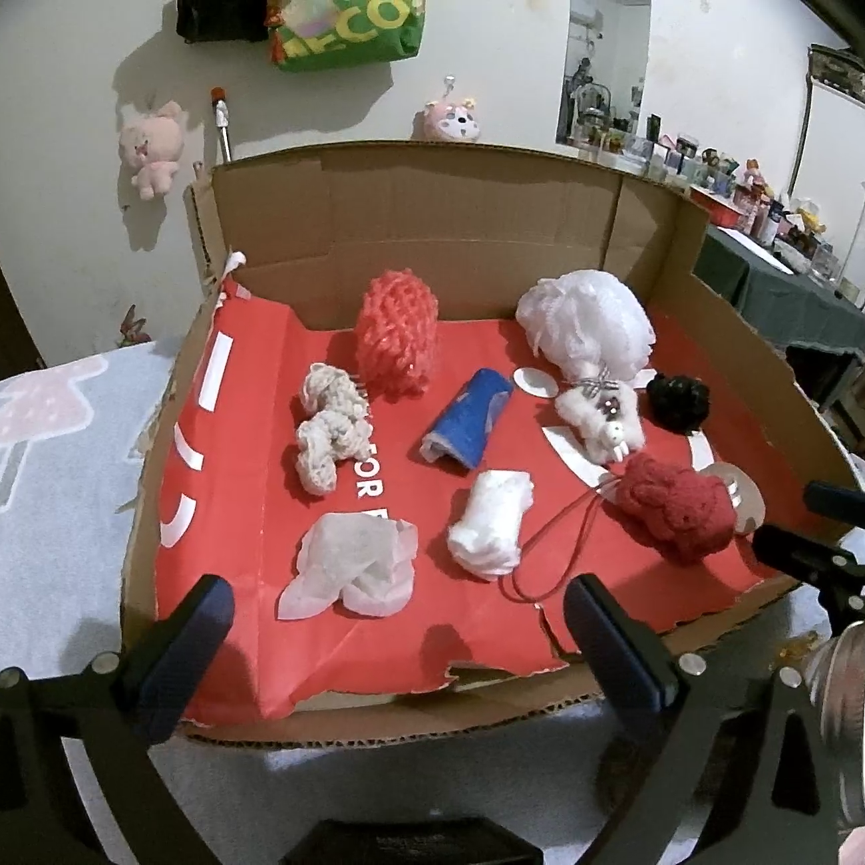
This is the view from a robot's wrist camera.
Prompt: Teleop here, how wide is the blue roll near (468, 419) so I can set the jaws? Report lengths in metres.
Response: Best guess: 0.026m.

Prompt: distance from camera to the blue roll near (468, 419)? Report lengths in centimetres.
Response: That's 20.4cm.

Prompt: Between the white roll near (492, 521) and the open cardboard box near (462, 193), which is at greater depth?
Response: The open cardboard box is further away.

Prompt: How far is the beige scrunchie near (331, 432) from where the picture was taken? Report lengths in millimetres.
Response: The depth is 184mm.

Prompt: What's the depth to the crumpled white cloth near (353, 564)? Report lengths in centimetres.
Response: The depth is 15.3cm.

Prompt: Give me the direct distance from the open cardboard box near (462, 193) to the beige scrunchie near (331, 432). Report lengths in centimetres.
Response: They're about 17.9cm apart.

